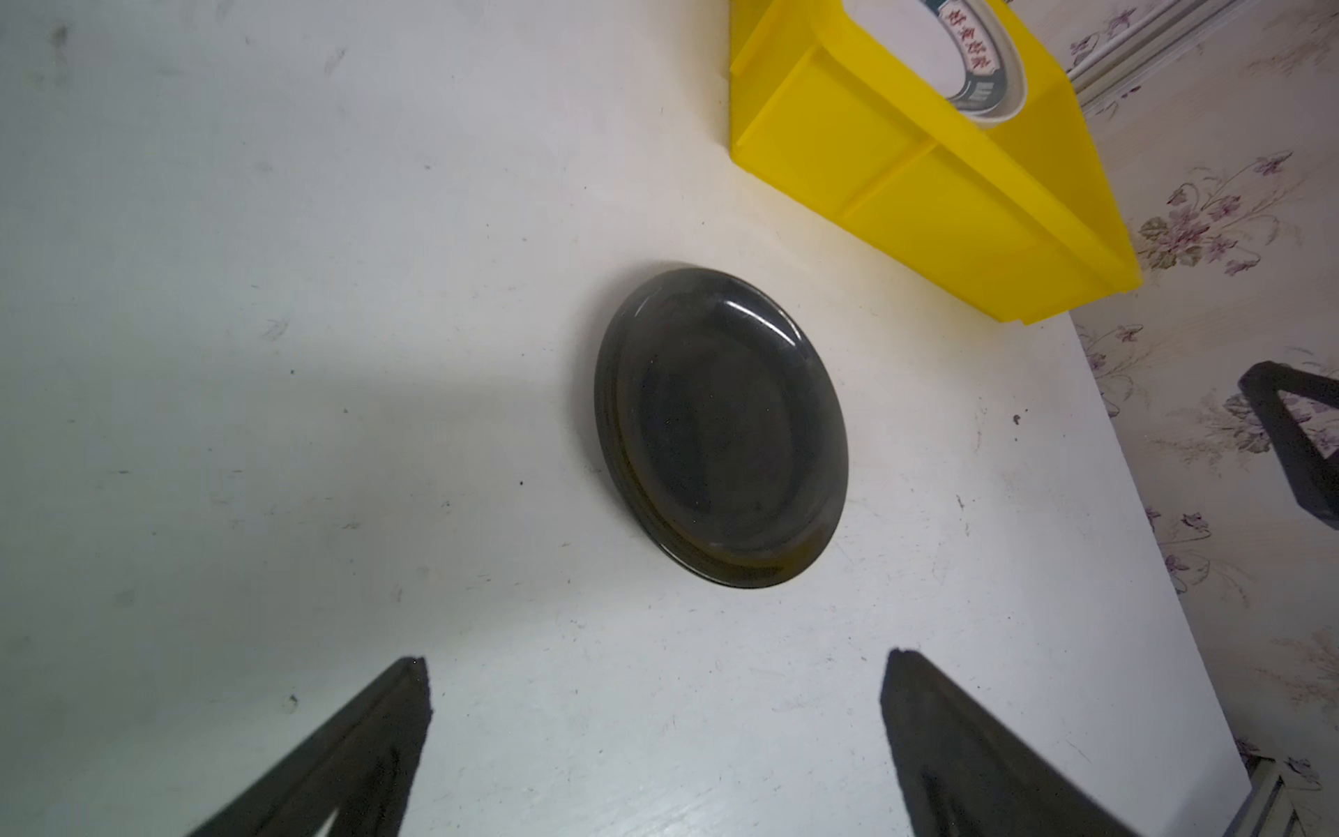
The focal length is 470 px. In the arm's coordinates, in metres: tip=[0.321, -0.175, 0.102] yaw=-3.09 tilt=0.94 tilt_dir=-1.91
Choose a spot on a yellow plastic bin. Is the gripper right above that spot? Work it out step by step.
Yellow plastic bin: pixel (987, 207)
Going straight down, the gripper lands at: (535, 654)
Error right in the image ≈ 0.270 m
Error up in the image ≈ 0.253 m
Image right, in the arm's axes = (cos(yaw), sin(yaw)) = (cos(-3.09), sin(-3.09)) = (-0.999, -0.052)
Image up, in the arm's axes = (-sin(yaw), cos(yaw)) = (0.052, -0.999)
Move = error right * image right + error up * image up = 0.270 * (-0.999, -0.052) + 0.253 * (0.052, -0.999) = (-0.257, -0.267) m
Target = tip + move = (0.321, -0.175) + (-0.257, -0.267) = (0.064, -0.442) m
Distance to move = sqrt((-0.257)^2 + (-0.267)^2) = 0.371 m
Lined up (within 0.02 m)? 0.371 >= 0.02, so no
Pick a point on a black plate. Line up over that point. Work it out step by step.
Black plate: pixel (718, 411)
Going straight down, the gripper lands at: (535, 654)
Error right in the image ≈ 0.082 m
Error up in the image ≈ 0.102 m
Image right, in the arm's axes = (cos(yaw), sin(yaw)) = (cos(-3.09), sin(-3.09)) = (-0.999, -0.052)
Image up, in the arm's axes = (-sin(yaw), cos(yaw)) = (0.052, -0.999)
Move = error right * image right + error up * image up = 0.082 * (-0.999, -0.052) + 0.102 * (0.052, -0.999) = (-0.077, -0.106) m
Target = tip + move = (0.321, -0.175) + (-0.077, -0.106) = (0.244, -0.281) m
Distance to move = sqrt((-0.077)^2 + (-0.106)^2) = 0.131 m
Lined up already (within 0.02 m)? 0.131 >= 0.02, so no
